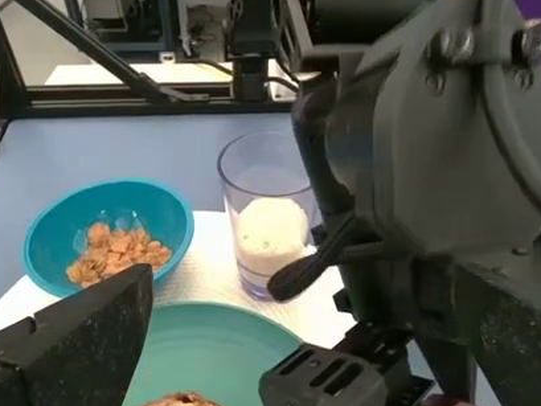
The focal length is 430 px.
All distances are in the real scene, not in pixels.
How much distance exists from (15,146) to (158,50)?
8.224ft

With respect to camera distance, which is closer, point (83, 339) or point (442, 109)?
point (83, 339)

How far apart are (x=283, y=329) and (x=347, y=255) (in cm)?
17.6

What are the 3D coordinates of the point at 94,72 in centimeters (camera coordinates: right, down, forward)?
(-31.5, -23.4, 75.5)

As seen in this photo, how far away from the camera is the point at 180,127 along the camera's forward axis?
63.4 centimetres

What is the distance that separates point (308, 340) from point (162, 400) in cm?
13.9

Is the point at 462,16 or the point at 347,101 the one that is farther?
the point at 347,101

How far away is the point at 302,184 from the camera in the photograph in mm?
362

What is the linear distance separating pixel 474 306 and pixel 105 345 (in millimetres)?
79

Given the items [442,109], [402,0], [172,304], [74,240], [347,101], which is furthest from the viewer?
[74,240]

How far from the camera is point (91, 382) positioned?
75 mm

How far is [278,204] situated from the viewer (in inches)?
12.28

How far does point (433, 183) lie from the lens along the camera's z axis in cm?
12.5

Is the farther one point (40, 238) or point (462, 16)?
point (40, 238)

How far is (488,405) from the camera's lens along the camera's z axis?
0.34 m

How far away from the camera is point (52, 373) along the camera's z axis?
0.06m

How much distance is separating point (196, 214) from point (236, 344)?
7.13 inches

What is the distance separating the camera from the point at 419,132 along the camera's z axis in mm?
122

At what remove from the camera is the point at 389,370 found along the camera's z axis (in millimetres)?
183

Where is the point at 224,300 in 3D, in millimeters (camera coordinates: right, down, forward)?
(-45, 94, 409)

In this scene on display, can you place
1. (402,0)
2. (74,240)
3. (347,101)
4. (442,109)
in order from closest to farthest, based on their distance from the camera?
(442,109) → (347,101) → (402,0) → (74,240)

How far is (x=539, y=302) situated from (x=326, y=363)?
11.7 centimetres

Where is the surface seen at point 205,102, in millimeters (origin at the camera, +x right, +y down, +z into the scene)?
(-100, -154, 654)
